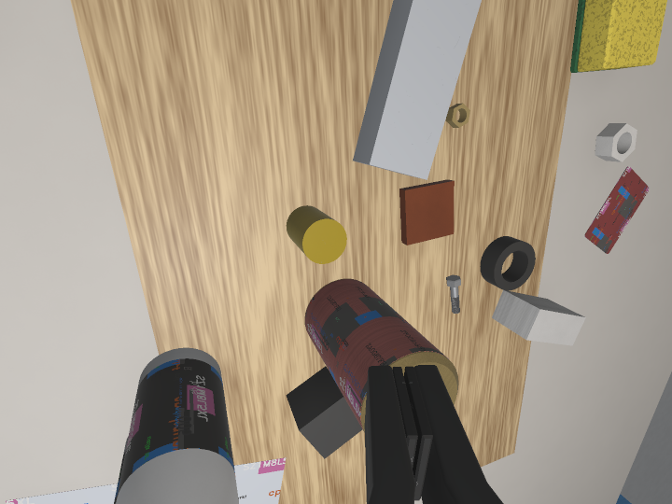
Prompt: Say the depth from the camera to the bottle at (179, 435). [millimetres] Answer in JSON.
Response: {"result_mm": 205}

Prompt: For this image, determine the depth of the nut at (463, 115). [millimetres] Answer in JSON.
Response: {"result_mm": 304}

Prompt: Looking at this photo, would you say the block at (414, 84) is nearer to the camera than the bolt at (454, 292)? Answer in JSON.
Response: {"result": true}

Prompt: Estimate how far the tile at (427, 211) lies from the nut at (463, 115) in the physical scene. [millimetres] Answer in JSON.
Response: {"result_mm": 82}

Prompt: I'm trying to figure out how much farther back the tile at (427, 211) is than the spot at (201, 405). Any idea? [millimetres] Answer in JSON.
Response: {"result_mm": 83}

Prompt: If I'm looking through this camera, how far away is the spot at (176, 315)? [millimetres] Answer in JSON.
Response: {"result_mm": 276}

